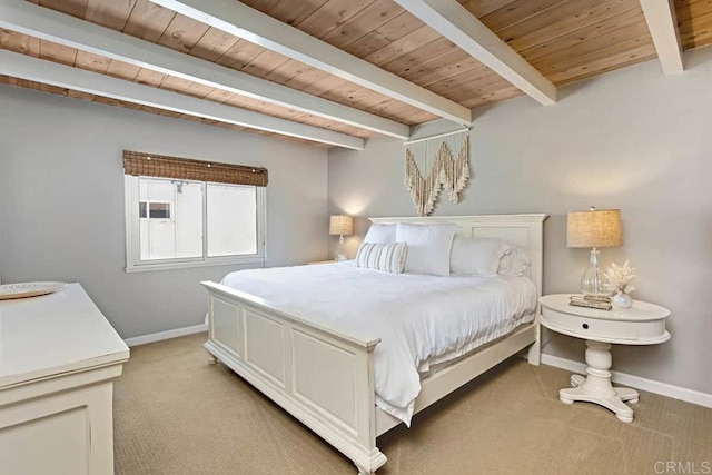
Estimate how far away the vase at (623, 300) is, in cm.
235.9
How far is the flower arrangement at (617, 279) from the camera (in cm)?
243.8
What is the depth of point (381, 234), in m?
3.80
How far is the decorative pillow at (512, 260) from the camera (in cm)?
307.0
